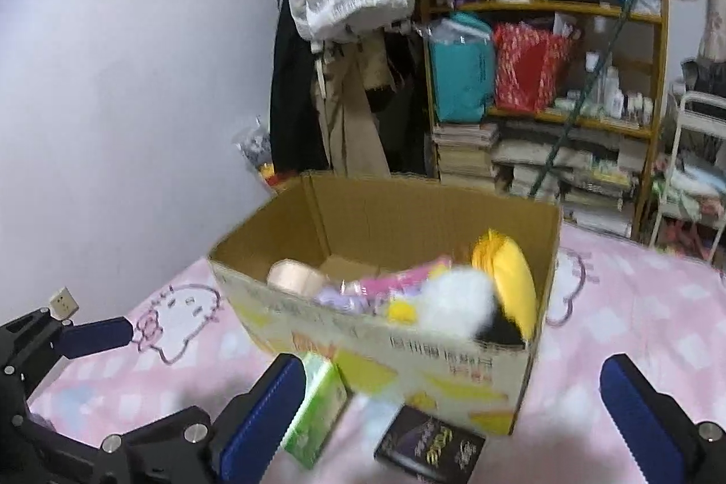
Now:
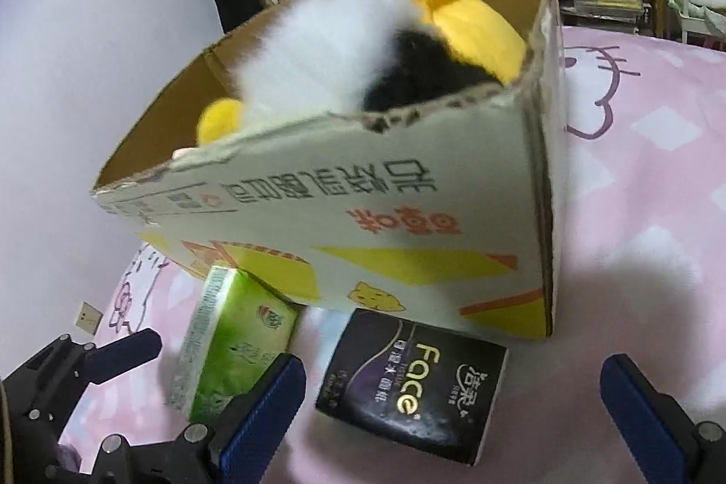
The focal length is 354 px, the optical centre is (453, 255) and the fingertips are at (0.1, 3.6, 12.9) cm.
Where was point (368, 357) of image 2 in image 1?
[408, 430]
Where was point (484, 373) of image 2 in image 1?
[474, 448]
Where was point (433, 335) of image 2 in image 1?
[447, 426]
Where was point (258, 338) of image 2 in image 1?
[331, 405]
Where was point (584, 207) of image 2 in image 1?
[542, 367]
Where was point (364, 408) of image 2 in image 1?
[406, 457]
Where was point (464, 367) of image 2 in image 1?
[464, 443]
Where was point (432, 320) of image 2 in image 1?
[448, 417]
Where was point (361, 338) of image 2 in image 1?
[407, 420]
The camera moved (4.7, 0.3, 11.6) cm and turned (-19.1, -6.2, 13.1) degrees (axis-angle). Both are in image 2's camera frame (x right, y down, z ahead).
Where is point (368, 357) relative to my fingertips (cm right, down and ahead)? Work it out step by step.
Match in image 1: (408, 430)
Lens distortion: noticeable, but triangulation still works here
Corrected for the turn = (408, 430) rotated by (19.1, 6.2, -13.1) degrees = (473, 301)
Disparity in x = 473 - 368 = 105 px
Pixels from centre = 473 - 453 = 20 px
Depth = (focal length * move right - pixels from centre * move ahead) / disparity = (354 * 4.7 - 20 * 11.6) / 105 = (1663.8 - 232) / 105 = 1431.8 / 105 = 13.6 cm
Right of the camera ≈ -3.4 cm
Down from the camera ≈ 4.1 cm
From the fingertips = (right, down, depth) - fingertips = (-3.4, 4.1, 13.6) - (0.1, 3.6, 12.9) = (-3.5, 0.5, 0.7) cm
Between the fingers? maybe
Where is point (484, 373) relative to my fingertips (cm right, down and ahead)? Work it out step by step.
Match in image 1: (474, 448)
Lens distortion: too large to triangulate
Estimated depth ≈ 11.8 cm
Right of the camera ≈ 1.1 cm
Down from the camera ≈ 4.1 cm
From the fingertips = (right, down, depth) - fingertips = (1.1, 4.1, 11.8) - (0.1, 3.6, 12.9) = (1.0, 0.5, -1.1) cm
Between the fingers? yes
